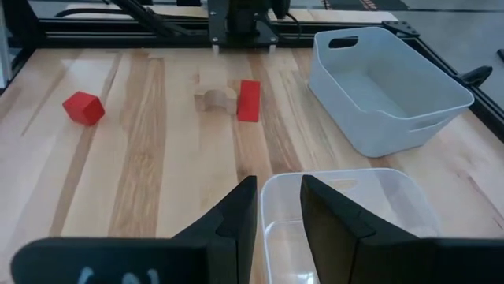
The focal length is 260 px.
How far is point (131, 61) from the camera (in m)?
0.43
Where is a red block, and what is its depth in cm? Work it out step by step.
Position in the image: (83, 106)
Edges: (74, 95), (95, 122)
Size in the image = sqrt((95 - 74)**2 + (122 - 95)**2) = 34 px
Physical size ~ 4.2 cm
Distance = focal length * physical size / size in the image = 260 * 4.2 / 34 = 32.1 cm
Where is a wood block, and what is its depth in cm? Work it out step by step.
Position in the image: (213, 95)
Edges: (194, 100), (236, 100)
Size in the image = 236 - 194 = 42 px
Physical size ~ 5.8 cm
Distance = focal length * physical size / size in the image = 260 * 5.8 / 42 = 35.9 cm
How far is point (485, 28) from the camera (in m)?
2.65
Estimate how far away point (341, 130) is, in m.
0.37
